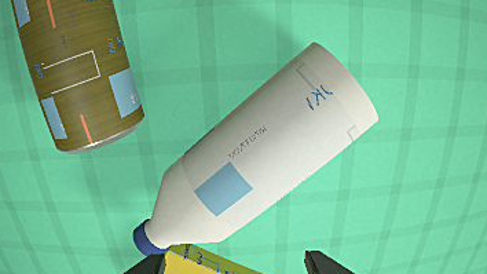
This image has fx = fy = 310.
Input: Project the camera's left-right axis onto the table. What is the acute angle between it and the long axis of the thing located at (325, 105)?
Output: 41 degrees
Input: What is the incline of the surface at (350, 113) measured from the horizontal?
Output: 7 degrees
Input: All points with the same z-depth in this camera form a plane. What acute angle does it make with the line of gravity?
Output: 69 degrees
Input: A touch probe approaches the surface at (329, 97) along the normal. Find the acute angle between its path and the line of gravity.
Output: 21 degrees
